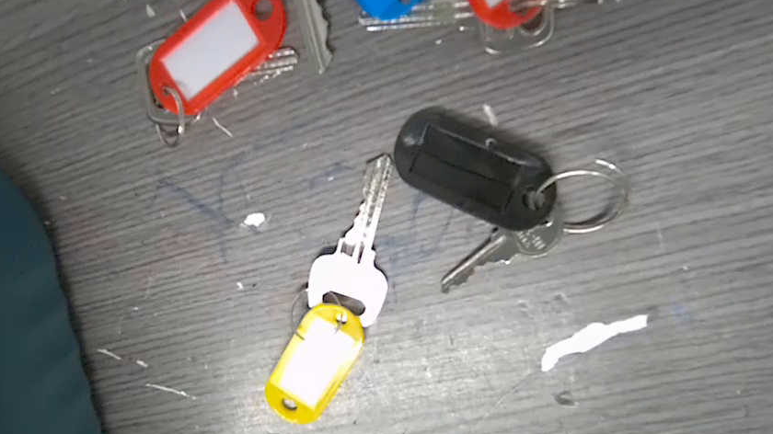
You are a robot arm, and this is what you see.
Prompt: Tell me how wide the yellow-tagged key at (x=322, y=348) is. Give it in inches.
Response: About 0.9 in.

Prompt: longest dimension the black-tagged key at (x=457, y=161)
Give it in inches.
Response: About 1.9 in.

Prompt: Give me the range from the camera to the yellow-tagged key at (x=322, y=348). Give it in inches.
Response: About 8.2 in.

